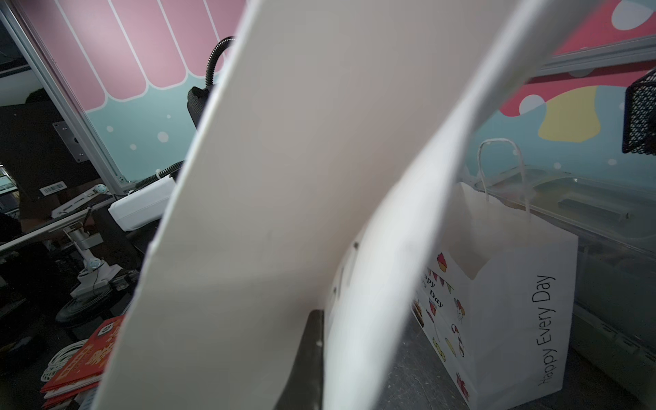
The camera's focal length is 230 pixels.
fingertips → the bag located at [495, 295]: 29.1 centimeters.
